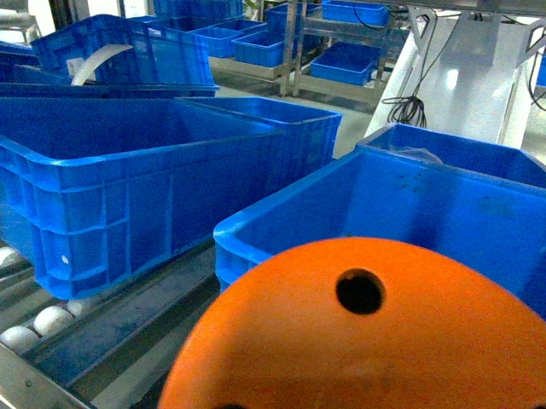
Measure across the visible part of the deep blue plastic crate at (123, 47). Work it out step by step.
Actual size ≈ 15.8 cm
Opposite edges: (122, 83), (124, 19)
Apparent size = √((124 − 122)² + (83 − 19)²) = 64 px
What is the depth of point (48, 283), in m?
0.375
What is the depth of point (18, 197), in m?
0.371
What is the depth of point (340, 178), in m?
0.489
